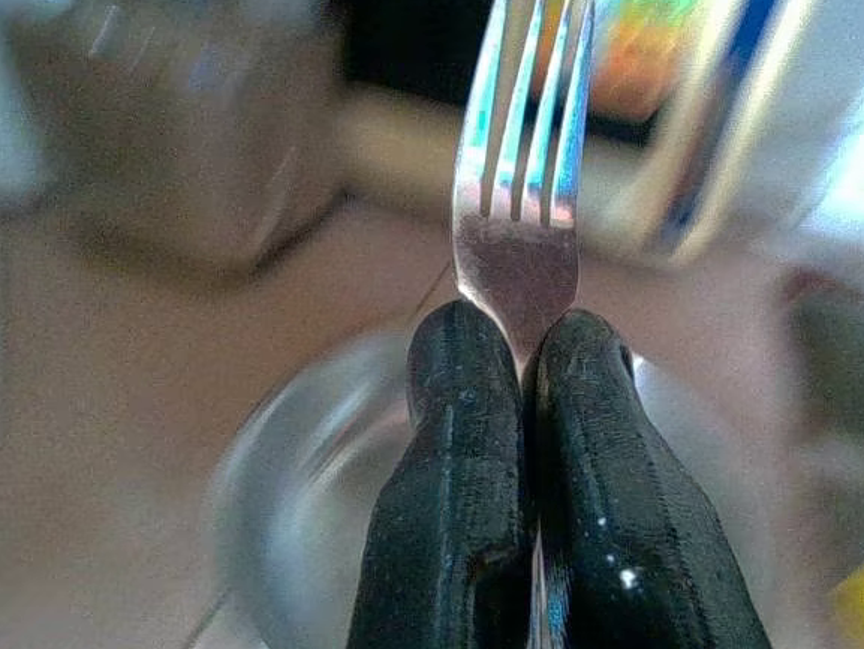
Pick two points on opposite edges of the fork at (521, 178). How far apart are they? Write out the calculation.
Actual span ~ 2.3 cm
Edges: (453, 174), (579, 182)
Apparent span = sqrt((579 - 453)**2 + (182 - 174)**2) = 126 px
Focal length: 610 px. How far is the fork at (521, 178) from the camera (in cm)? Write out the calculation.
Depth = focal length * actual span / apparent span = 610 * 2.3 / 126 = 11.1 cm
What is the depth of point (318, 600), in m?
0.185
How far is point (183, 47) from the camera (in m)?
0.219
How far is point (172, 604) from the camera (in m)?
0.178
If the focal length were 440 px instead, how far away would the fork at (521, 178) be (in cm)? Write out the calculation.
Depth = focal length * actual span / apparent span = 440 * 2.3 / 126 = 8.0 cm
